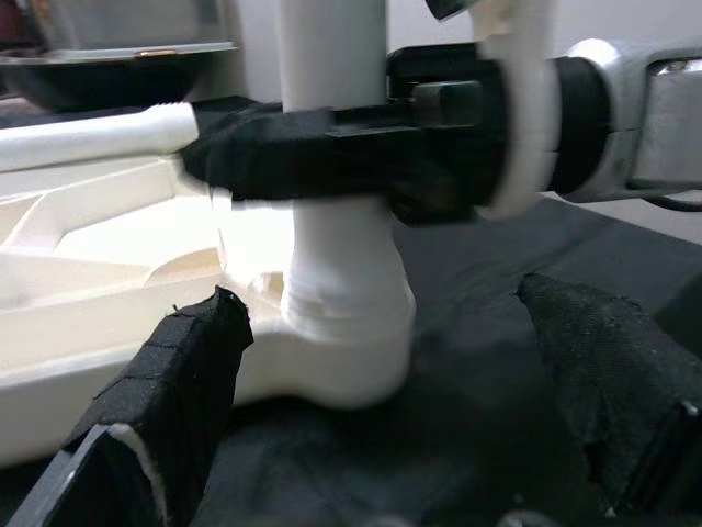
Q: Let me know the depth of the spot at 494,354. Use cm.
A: about 22.9 cm
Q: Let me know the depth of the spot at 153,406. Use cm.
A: about 6.3 cm
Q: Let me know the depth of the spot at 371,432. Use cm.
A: about 18.6 cm
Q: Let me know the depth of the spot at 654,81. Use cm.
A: about 15.0 cm
